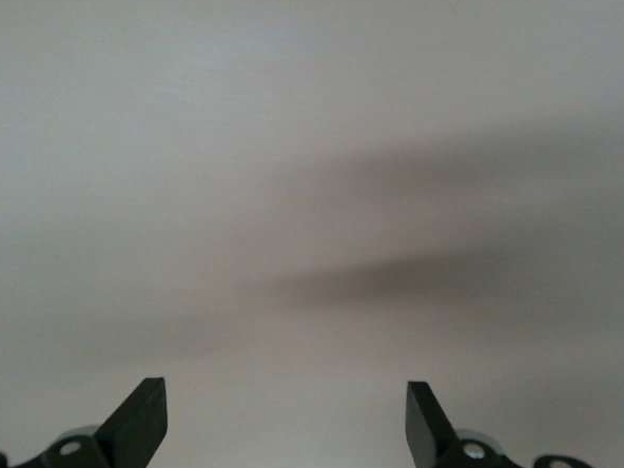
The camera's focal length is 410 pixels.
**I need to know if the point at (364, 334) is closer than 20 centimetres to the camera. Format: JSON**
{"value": false}

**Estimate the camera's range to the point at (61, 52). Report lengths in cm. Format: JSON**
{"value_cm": 26.8}

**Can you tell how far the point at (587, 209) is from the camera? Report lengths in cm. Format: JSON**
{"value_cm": 27.5}

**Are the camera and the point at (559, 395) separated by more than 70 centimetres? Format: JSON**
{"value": false}

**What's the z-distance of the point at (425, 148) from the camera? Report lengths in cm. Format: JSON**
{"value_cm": 27.1}

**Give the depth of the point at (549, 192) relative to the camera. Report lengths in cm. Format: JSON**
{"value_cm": 27.3}

